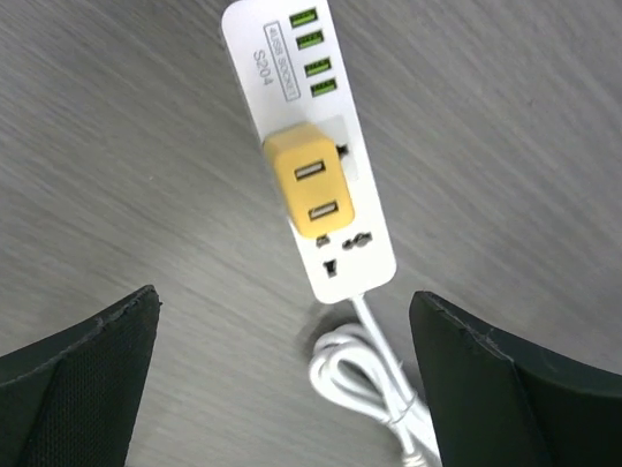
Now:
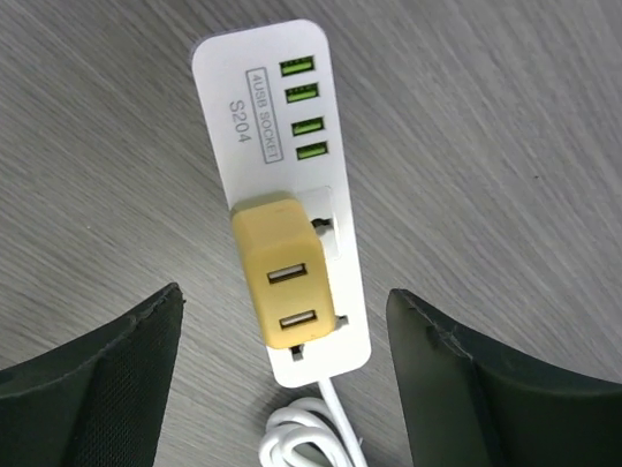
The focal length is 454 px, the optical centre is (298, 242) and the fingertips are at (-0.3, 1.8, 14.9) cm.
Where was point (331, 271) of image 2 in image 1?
[351, 190]
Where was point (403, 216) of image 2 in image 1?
[413, 148]
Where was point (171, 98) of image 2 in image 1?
[207, 64]
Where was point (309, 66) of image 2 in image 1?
[313, 17]
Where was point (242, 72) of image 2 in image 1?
[260, 27]
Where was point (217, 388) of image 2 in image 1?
[267, 319]
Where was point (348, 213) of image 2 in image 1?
[361, 142]
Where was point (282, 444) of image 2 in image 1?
[328, 363]
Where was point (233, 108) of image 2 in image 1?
[256, 58]
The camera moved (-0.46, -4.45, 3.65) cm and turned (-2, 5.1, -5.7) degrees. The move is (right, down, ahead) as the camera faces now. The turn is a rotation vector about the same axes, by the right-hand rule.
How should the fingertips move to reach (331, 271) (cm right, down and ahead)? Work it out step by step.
Match in image 1: (351, 190)
Lens distortion: small
Without the rotation = (351, 190) rotated by (2, -5.1, 5.7) degrees = (316, 178)
Disparity in y = 178 - 271 = -93 px
Pixels from centre = 178 - 242 = -64 px
Depth = (focal length * move down - pixels from centre * move ahead) / disparity = (454 * (-4.45) - (-64) * 3.65) / (-93) = (-2020.3 - (-233.6)) / (-93) = -1786.7 / (-93) = 19.2 cm
Right of the camera = (x - centre x) * depth / focal length = (331 - 298) * 19.2 / 454 = 1.4 cm
Down from the camera = (y - centre y) * depth / focal length = (271 - 242) * 19.2 / 454 = 1.2 cm
Offset = (right, down, depth) - fingertips = (1.4, 1.2, 19.2) - (-0.3, 1.8, 14.9) = (1.7, -0.6, 4.3) cm
Would closing now pinch that exact spot? no
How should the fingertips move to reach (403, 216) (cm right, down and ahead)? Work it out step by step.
Match in image 1: (413, 148)
Lens distortion: small
Without the rotation = (413, 148) rotated by (2, -5.1, 5.7) degrees = (381, 143)
Disparity in y = 143 - 216 = -73 px
Pixels from centre = 143 - 242 = -99 px
Depth = (focal length * move down - pixels from centre * move ahead) / disparity = (454 * (-4.45) - (-99) * 3.65) / (-73) = (-2020.3 - (-361.35)) / (-73) = -1658.95 / (-73) = 22.7 cm
Right of the camera = (x - centre x) * depth / focal length = (403 - 298) * 22.7 / 454 = 5.2 cm
Down from the camera = (y - centre y) * depth / focal length = (216 - 242) * 22.7 / 454 = -1.3 cm
Offset = (right, down, depth) - fingertips = (5.2, -1.3, 22.7) - (-0.3, 1.8, 14.9) = (5.5, -3.1, 7.8) cm
Would closing now pinch that exact spot? no
